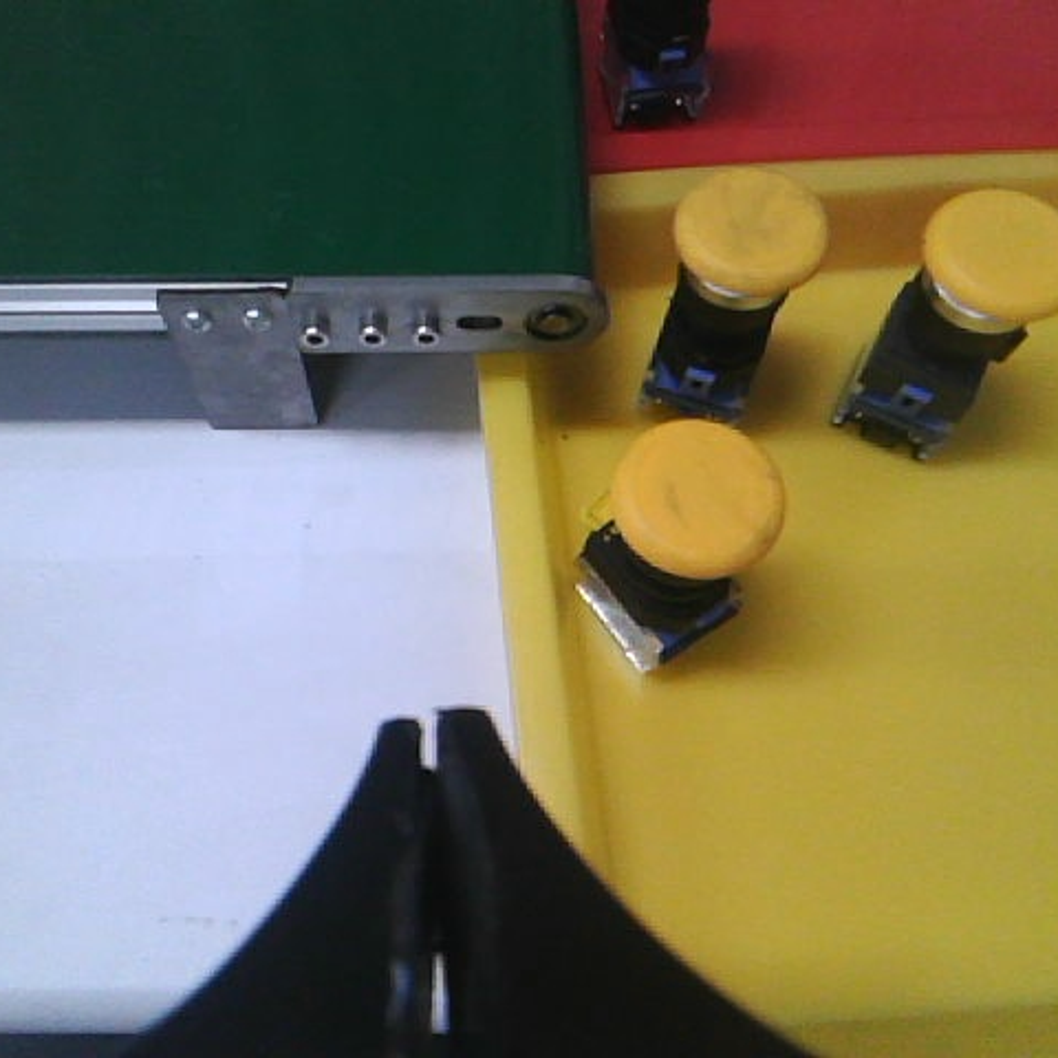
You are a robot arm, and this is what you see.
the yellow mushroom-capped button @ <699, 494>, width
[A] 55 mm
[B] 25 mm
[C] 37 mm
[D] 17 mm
[C]
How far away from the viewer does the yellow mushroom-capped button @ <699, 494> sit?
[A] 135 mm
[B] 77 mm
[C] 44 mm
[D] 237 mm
[D]
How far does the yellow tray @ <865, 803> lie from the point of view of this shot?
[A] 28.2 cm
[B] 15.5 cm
[A]
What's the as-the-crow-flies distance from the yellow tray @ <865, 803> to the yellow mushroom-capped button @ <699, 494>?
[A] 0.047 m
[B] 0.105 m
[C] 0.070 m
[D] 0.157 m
[B]
